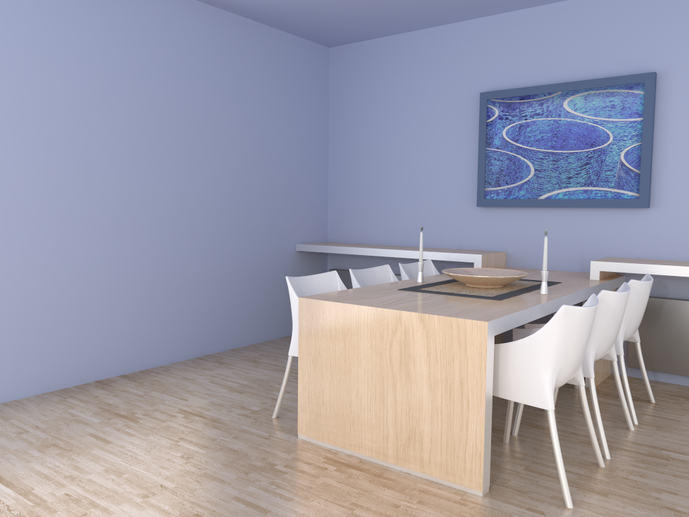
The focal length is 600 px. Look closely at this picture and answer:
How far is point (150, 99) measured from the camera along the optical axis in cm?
418

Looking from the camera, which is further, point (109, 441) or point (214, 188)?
point (214, 188)

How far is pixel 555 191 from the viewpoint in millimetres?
4413

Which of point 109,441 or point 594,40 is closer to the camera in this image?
point 109,441

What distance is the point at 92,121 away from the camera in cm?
385

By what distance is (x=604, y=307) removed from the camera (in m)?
2.84

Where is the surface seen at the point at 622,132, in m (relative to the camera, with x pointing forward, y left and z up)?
(4.12, -1.91, 0.87)

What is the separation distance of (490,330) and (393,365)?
1.60 feet

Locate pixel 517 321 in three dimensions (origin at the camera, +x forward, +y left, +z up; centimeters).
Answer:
(261, -75, -28)

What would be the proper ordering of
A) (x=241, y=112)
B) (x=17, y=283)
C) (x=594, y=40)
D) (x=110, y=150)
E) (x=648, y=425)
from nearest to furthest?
(x=648, y=425), (x=17, y=283), (x=110, y=150), (x=594, y=40), (x=241, y=112)

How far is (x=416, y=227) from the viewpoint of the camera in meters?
5.22

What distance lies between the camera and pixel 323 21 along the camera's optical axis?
16.1 feet

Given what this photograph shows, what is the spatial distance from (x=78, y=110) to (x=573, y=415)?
3.53 meters

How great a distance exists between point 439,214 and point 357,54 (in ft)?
5.61

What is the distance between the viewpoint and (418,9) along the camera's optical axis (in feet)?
15.0

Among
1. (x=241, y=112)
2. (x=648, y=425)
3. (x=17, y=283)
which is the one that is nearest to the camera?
(x=648, y=425)

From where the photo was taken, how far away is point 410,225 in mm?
5265

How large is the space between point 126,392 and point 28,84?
6.38 feet

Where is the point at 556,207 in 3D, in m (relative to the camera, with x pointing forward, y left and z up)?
(4.41, -1.57, 0.38)

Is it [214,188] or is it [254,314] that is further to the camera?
[254,314]

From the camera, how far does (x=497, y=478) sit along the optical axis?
8.48ft

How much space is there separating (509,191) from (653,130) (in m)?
1.06

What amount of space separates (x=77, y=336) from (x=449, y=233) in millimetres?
2954
